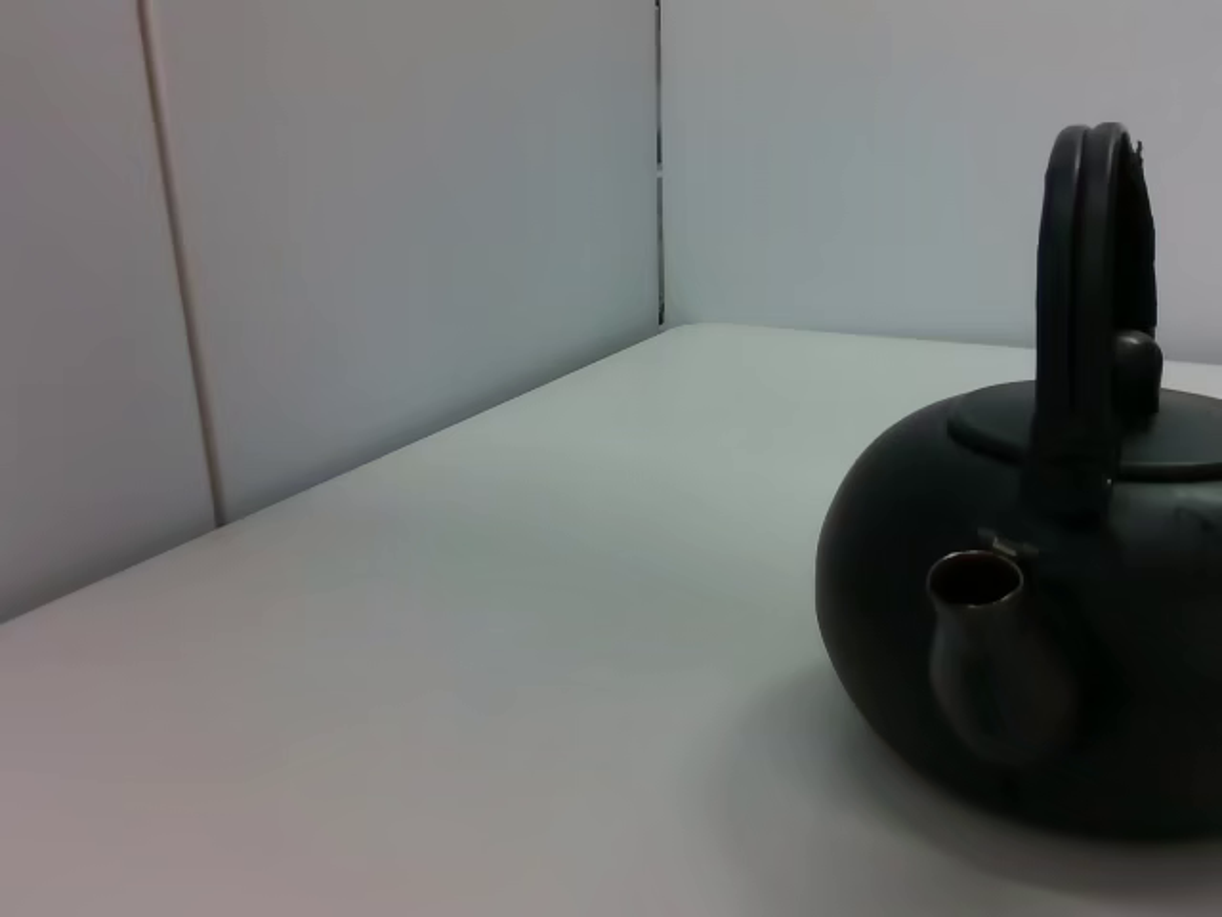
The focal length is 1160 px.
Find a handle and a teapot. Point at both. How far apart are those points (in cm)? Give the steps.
Handle: pixel (1096, 300), depth ≈ 23.3 cm
Teapot: pixel (1093, 631), depth ≈ 23.0 cm
Difference in the image plane ≈ 6.5 cm
Depth difference = 23.3 - 23.0 = 0.3 cm
Straight-line distance = √(difference in the image plane² + depth difference²) = √(6.5² + 0.3²) = 6.5 cm
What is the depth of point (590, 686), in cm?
34.2
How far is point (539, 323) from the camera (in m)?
0.671
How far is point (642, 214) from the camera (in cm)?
76.2
